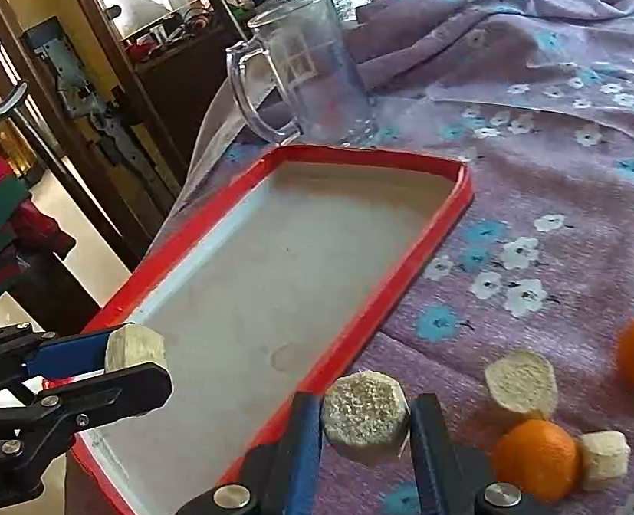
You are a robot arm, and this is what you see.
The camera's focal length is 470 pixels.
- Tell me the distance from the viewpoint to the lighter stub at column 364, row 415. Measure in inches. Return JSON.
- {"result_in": 4.5}
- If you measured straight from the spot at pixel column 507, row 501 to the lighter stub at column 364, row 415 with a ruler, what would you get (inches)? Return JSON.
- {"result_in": 1.9}
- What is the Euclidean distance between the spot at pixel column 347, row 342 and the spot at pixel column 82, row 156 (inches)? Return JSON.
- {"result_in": 51.1}
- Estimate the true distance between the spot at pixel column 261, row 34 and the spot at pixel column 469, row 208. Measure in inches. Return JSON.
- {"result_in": 9.3}
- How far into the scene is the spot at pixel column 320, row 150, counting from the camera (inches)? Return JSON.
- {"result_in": 15.9}
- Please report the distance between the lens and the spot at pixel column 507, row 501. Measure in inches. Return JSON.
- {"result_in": 2.8}
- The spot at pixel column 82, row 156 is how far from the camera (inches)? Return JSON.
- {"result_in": 49.7}
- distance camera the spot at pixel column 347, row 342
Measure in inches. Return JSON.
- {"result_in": 9.4}
